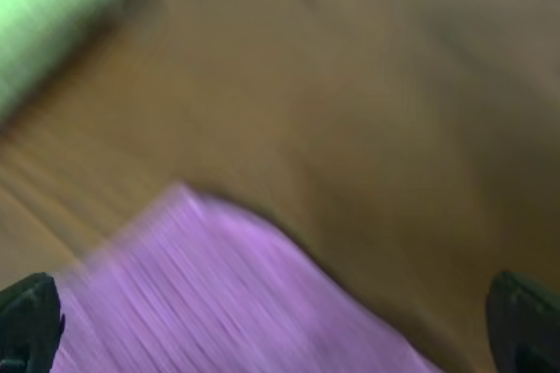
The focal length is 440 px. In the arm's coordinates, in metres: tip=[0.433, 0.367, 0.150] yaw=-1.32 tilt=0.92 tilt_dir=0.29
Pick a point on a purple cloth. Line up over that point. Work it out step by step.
Purple cloth: at (205, 309)
Where the gripper would land: (280, 351)
Gap right in the image ≈ -0.041 m
Gap up in the image ≈ 0.021 m
Image right, in the arm's axes = (cos(yaw), sin(yaw)) = (cos(-1.32), sin(-1.32)) = (0.248, -0.969)
Image up, in the arm's axes = (-sin(yaw), cos(yaw)) = (0.969, 0.248)
Move = gap right × image right + gap up × image up = -0.041 × (0.248, -0.969) + 0.021 × (0.969, 0.248) = (0.010, 0.045) m
New position = tip + move = (0.433, 0.367) + (0.010, 0.045) = (0.443, 0.412) m
Length of the move = √(0.010² + 0.045²) = 0.046 m
Already lined up (within 0.02 m)? 0.046 ≥ 0.02, so no
